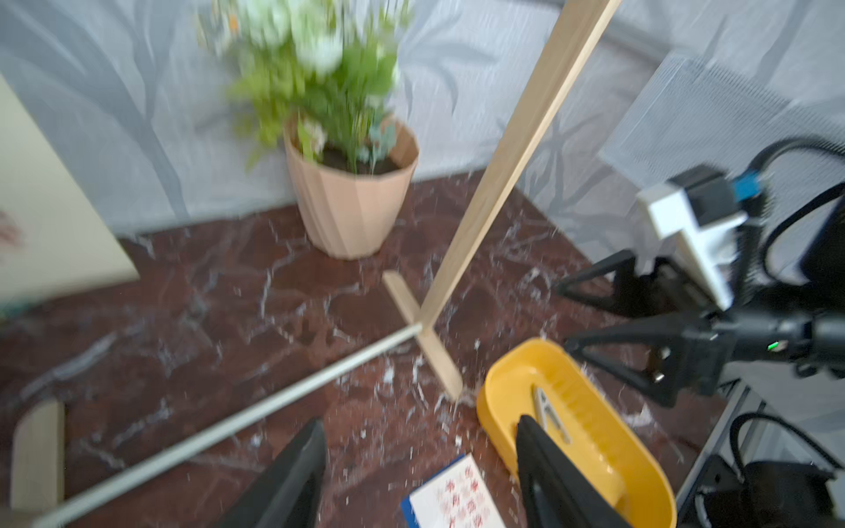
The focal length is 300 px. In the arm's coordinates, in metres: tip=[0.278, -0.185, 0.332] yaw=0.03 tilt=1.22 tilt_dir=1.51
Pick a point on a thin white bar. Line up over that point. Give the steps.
Thin white bar: at (177, 453)
Where the gripper would land: (349, 515)
Offset right in the image ≈ -0.186 m
Offset up in the image ≈ 0.044 m
Image right, in the arm's axes = (cos(yaw), sin(yaw)) = (cos(0.03), sin(0.03)) = (1.000, 0.030)
Image up, in the arm's axes = (-sin(yaw), cos(yaw)) = (-0.030, 1.000)
Move = offset right × image right + offset up × image up = -0.186 × (1.000, 0.030) + 0.044 × (-0.030, 1.000) = (-0.187, 0.038) m
New position = tip + move = (0.278, -0.185) + (-0.187, 0.038) = (0.091, -0.147) m
Distance to move = √((-0.187)² + 0.038²) = 0.191 m
Lined up before the move (within 0.02 m)? 0.191 ≥ 0.02, so no
